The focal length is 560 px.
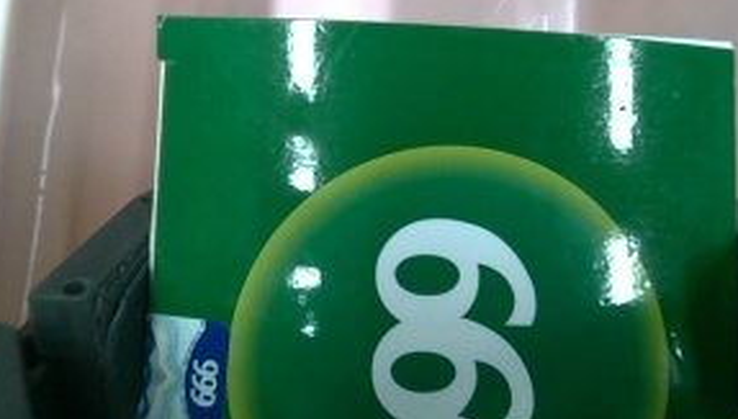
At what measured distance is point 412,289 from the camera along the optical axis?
7.4 centimetres

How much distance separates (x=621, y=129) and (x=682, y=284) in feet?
0.073

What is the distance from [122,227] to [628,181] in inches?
2.79

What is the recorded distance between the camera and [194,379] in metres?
0.075

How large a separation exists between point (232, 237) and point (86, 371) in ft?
0.076

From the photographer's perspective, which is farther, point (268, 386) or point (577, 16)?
point (577, 16)

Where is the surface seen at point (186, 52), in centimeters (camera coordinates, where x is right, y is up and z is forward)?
(-2.5, 2.1, 7.4)

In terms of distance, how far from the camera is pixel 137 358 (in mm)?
74

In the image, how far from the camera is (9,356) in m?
0.061

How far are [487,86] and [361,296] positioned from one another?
3.3 centimetres

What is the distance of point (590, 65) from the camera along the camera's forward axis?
7.4cm

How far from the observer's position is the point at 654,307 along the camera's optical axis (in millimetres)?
75

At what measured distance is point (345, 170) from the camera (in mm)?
74

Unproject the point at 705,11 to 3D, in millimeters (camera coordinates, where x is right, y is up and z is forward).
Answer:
(93, 55, 151)

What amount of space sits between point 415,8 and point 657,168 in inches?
6.54

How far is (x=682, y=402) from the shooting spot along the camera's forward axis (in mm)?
76

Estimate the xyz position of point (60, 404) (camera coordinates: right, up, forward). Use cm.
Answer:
(-3.8, -2.4, 6.9)

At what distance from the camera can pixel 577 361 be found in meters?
0.075

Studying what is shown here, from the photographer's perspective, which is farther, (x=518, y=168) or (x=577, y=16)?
(x=577, y=16)

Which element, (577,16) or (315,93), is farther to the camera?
(577,16)

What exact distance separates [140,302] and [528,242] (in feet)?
0.170
